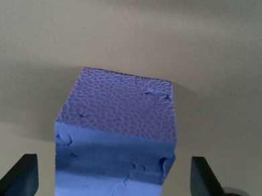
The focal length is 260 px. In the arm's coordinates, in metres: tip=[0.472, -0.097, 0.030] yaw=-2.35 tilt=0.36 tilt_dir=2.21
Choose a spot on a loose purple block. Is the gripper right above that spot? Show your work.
Loose purple block: pixel (116, 142)
Where the gripper would land: (114, 169)
Error right in the image: about 0.005 m
Error up in the image: about 0.039 m
Image right, in the arm's axes = (cos(yaw), sin(yaw)) = (cos(-2.35), sin(-2.35)) = (-0.703, -0.711)
Image up, in the arm's axes = (-sin(yaw), cos(yaw)) = (0.711, -0.703)
Move = error right * image right + error up * image up = 0.005 * (-0.703, -0.711) + 0.039 * (0.711, -0.703) = (0.024, -0.031) m
Target = tip + move = (0.472, -0.097) + (0.024, -0.031) = (0.496, -0.128) m
Distance to move = sqrt(0.024^2 + (-0.031)^2) = 0.039 m
Lined up (within 0.02 m)? 0.039 >= 0.02, so no
